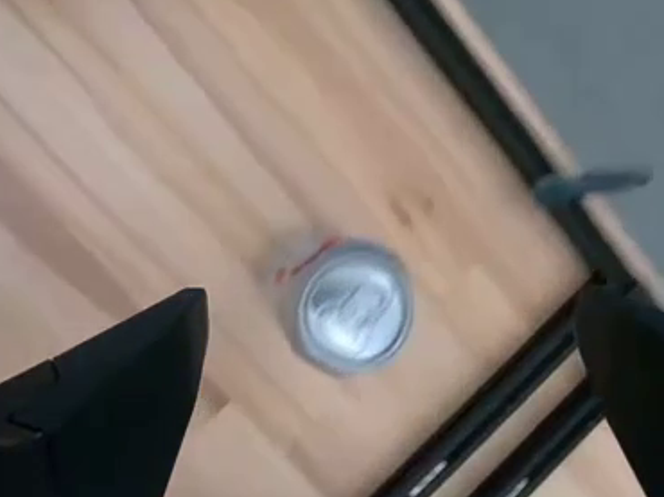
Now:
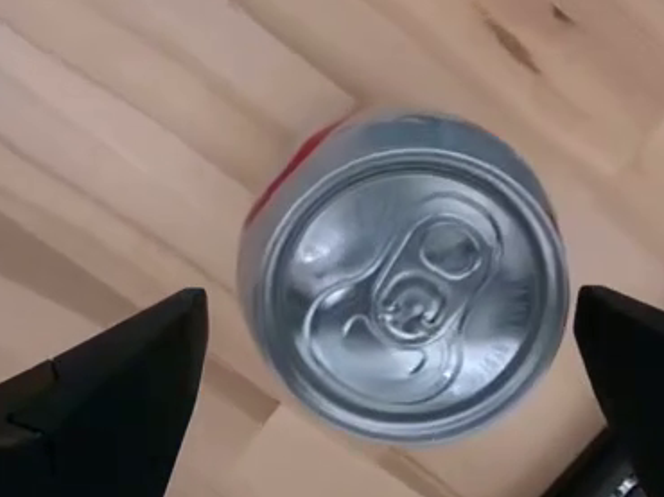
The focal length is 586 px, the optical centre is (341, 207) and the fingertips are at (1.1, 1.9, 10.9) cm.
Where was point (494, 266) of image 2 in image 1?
[393, 302]
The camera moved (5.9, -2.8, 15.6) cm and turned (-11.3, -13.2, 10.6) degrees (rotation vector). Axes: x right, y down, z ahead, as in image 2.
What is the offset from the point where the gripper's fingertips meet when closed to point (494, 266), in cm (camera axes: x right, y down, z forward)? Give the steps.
Same point in image 1: (393, 302)
Lens distortion: small
Without the rotation = (393, 302) rotated by (11.3, 13.2, -10.6) degrees = (539, 163)
Disparity in y = 163 - 266 = -103 px
Pixels from centre = 163 - 207 = -44 px
Depth = (focal length * move down - pixels from centre * move ahead) / disparity = (586 * (-2.8) - (-44) * 15.6) / (-103) = (-1640.8 - (-686.4)) / (-103) = -954.4 / (-103) = 9.3 cm
Right of the camera = (x - centre x) * depth / focal length = (494 - 341) * 9.3 / 586 = 2.4 cm
Down from the camera = (y - centre y) * depth / focal length = (266 - 207) * 9.3 / 586 = 0.9 cm
From the fingertips = (right, down, depth) - fingertips = (2.4, 0.9, 9.3) - (1.1, 1.9, 10.9) = (1.3, -1.0, -1.6) cm
If I closed now, would that point be between the fingertips? maybe
